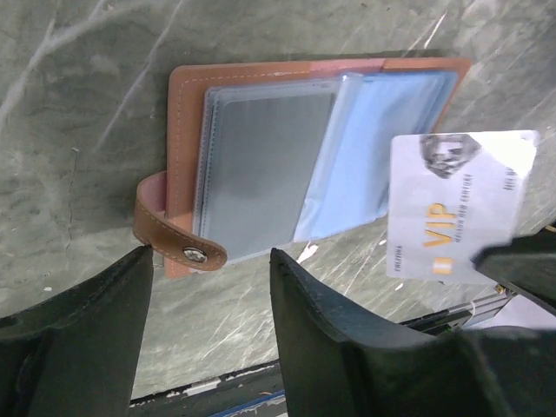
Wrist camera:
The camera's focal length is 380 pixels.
For the fingertips to be even with the grey card near (458, 171), the arm must advance 0.04 m.
